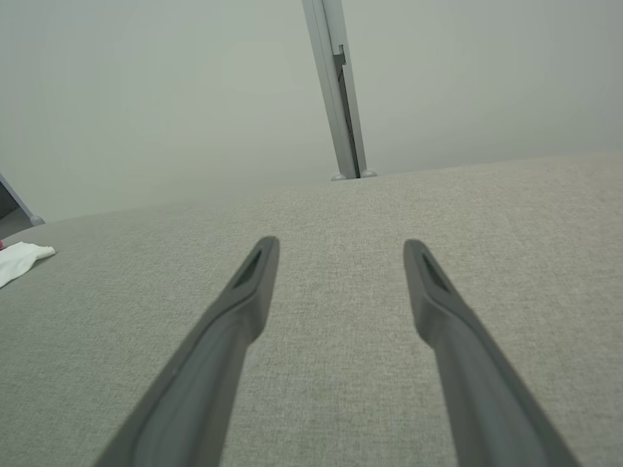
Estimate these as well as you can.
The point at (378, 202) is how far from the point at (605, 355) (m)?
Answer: 0.235 metres
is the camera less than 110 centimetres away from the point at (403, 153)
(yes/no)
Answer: yes
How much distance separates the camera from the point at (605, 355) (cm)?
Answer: 15.5 centimetres
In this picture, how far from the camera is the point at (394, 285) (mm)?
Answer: 232 millimetres
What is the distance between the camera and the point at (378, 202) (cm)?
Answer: 34.7 centimetres
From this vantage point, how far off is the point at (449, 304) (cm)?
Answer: 7.5 centimetres
